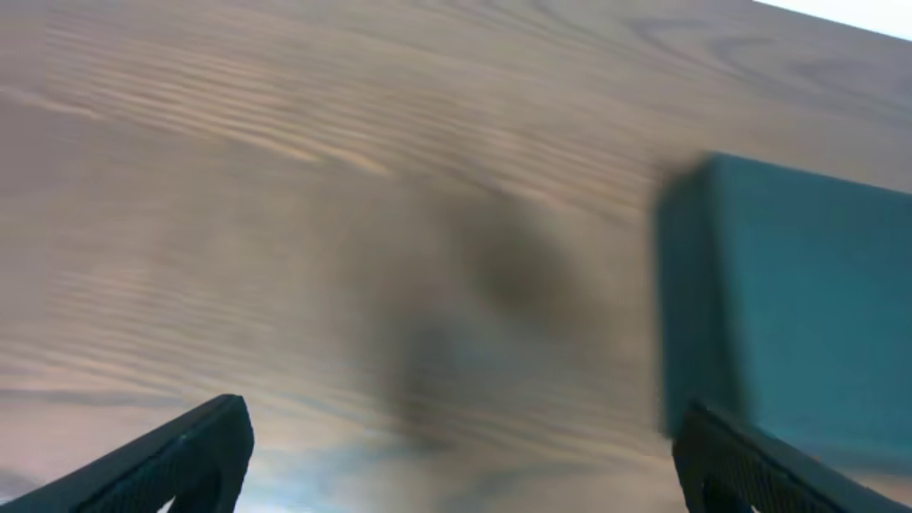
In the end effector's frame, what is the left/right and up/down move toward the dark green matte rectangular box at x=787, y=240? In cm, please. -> You'd move 20.3 cm right and 4.3 cm down.
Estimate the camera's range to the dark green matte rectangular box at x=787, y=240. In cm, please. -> 28.4 cm or so.
